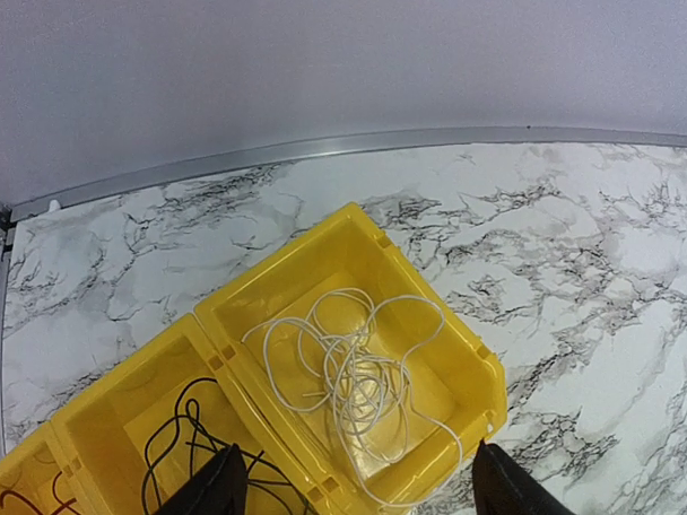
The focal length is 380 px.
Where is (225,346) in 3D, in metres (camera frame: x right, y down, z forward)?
(-0.065, 0.048, 0.199)

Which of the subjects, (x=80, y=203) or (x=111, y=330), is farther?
(x=80, y=203)

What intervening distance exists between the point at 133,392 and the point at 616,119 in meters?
0.607

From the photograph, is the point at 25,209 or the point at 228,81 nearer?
the point at 228,81

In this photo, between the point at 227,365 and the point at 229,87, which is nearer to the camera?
the point at 227,365

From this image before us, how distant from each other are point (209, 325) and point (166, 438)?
11.7cm

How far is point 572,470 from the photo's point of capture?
24.3 centimetres

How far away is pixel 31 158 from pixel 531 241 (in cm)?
49.9

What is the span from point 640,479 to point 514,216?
28.7 centimetres

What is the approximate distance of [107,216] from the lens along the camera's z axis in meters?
0.316

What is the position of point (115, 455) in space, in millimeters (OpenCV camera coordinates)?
(-156, 132, 203)

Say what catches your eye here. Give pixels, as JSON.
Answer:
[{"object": "pale cable", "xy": [355, 381]}]

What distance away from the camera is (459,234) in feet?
1.066

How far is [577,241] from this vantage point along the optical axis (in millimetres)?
330

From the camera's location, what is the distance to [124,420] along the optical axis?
23.5 centimetres

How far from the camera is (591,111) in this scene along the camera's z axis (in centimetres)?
38.6

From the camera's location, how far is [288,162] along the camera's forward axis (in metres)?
0.347

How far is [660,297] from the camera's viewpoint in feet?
1.018
